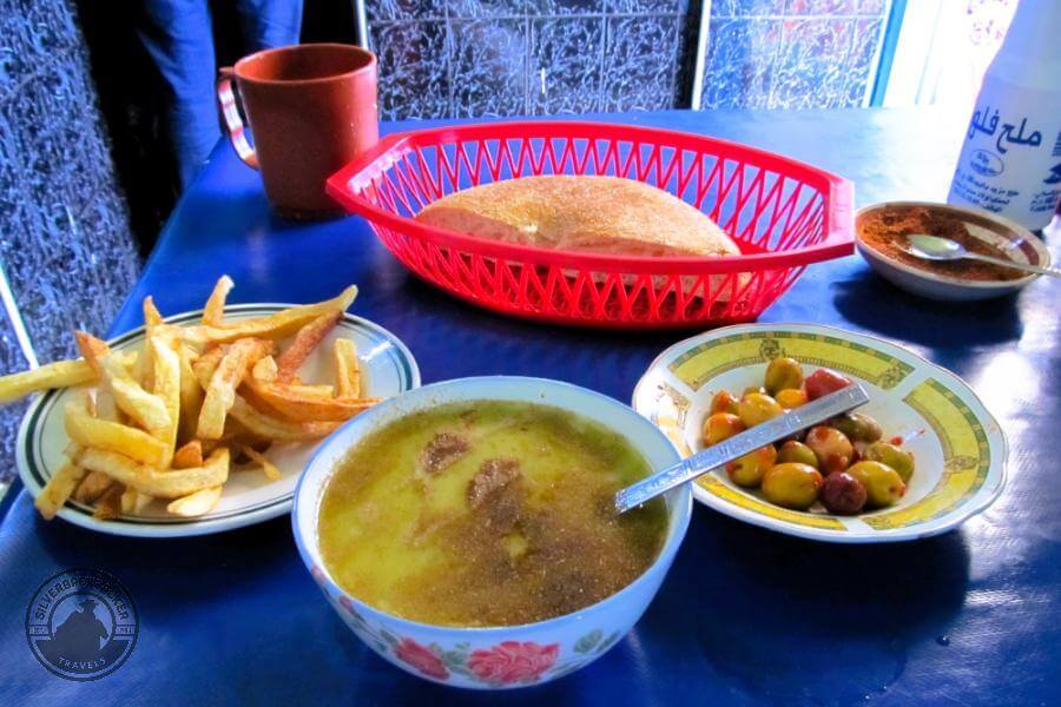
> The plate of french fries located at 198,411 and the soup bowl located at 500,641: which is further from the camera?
the plate of french fries
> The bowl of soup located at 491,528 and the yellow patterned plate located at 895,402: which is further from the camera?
the yellow patterned plate
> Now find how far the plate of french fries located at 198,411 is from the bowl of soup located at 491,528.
~0.152 m
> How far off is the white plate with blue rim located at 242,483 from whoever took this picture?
~0.445 m
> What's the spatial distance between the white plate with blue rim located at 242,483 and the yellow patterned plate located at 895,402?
~0.289 m
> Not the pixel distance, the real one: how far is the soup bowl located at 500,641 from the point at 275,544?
~0.142 m
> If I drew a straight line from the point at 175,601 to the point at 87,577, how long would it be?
~0.037 m
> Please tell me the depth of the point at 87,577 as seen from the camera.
~0.417 m
